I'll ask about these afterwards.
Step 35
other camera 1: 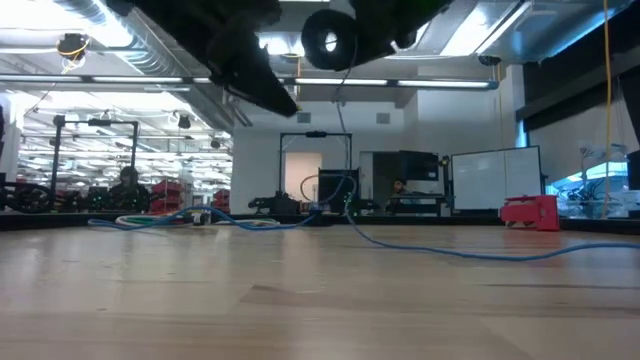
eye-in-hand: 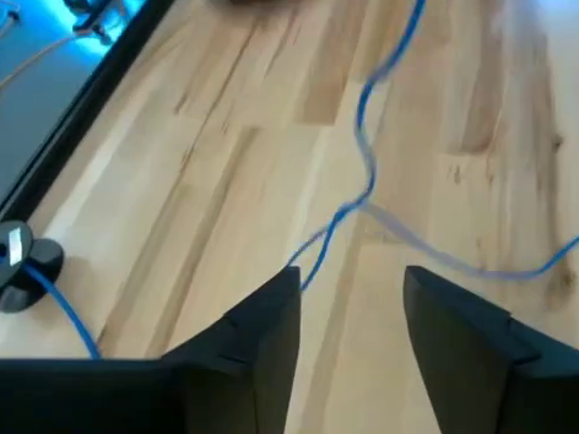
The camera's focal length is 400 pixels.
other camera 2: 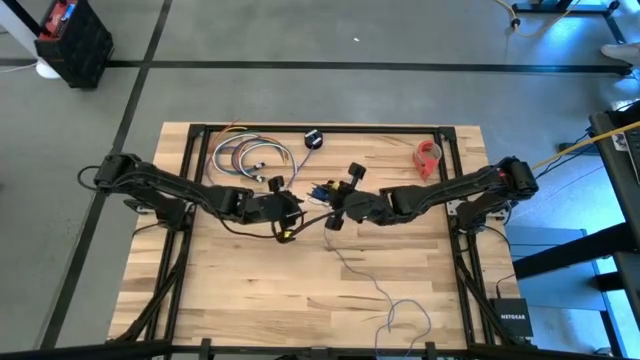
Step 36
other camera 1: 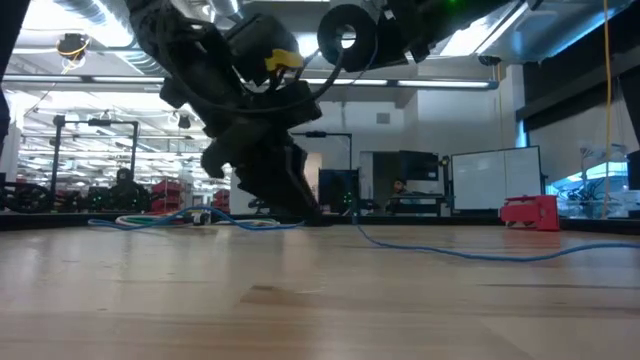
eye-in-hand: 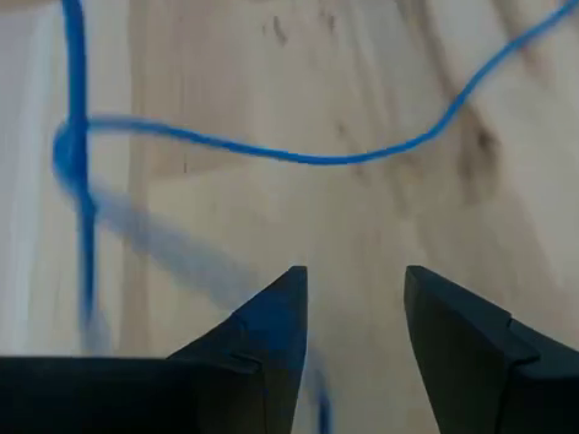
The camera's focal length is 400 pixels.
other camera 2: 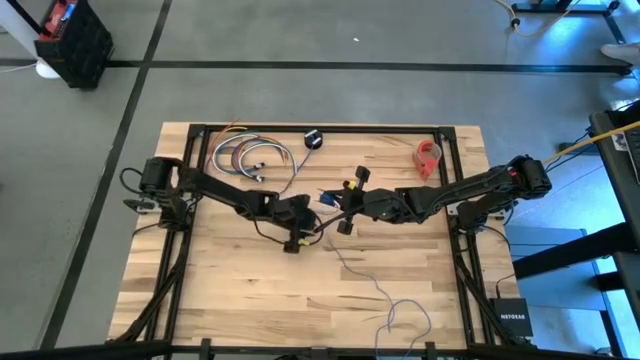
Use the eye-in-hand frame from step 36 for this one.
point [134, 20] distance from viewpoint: 18.5 centimetres
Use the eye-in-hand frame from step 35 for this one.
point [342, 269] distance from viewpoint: 26.8 centimetres
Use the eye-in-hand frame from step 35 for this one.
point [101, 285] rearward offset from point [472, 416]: 25.3 centimetres
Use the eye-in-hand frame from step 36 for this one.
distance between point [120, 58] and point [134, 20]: 2.2 centimetres
